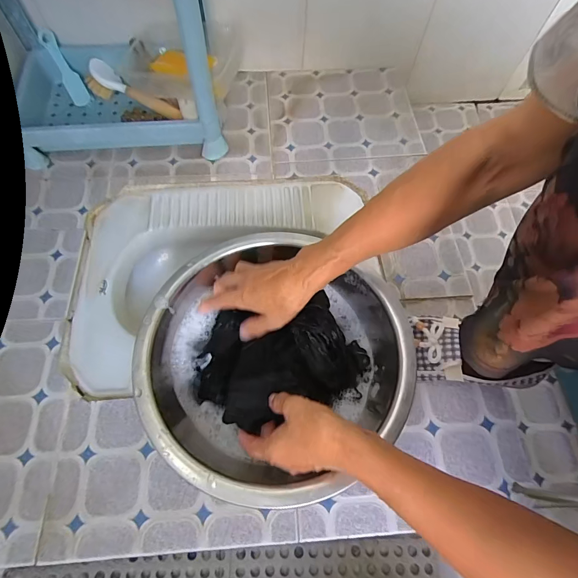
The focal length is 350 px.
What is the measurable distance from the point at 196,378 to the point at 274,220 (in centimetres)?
30.3

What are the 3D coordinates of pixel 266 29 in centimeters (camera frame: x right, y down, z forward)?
(-5.6, -64.0, 86.4)

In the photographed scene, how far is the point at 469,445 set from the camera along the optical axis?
460mm

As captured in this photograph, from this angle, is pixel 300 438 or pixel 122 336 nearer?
pixel 300 438

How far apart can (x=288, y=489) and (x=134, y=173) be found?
0.599m

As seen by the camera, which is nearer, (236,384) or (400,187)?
(400,187)

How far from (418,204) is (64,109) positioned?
0.759 m

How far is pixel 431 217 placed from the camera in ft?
1.143

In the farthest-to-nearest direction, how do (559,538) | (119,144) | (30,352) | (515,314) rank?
(119,144), (30,352), (559,538), (515,314)

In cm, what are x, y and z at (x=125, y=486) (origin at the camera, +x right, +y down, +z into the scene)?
(-20.5, 24.7, 43.9)

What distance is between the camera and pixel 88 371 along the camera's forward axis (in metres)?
0.511

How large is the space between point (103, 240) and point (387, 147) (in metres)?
0.558

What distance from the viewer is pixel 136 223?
0.628 meters

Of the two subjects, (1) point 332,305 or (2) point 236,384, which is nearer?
(2) point 236,384

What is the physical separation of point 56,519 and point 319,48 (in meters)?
1.117

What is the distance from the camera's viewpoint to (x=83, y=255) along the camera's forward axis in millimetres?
592

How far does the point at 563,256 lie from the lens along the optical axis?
172 mm

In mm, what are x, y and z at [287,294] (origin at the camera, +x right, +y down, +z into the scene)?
(-2, 6, 393)

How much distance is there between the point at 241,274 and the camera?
0.456 metres

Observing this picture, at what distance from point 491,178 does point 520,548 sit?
0.294 m

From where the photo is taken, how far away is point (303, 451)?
1.088 feet

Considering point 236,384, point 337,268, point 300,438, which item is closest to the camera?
point 300,438

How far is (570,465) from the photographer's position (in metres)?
0.562
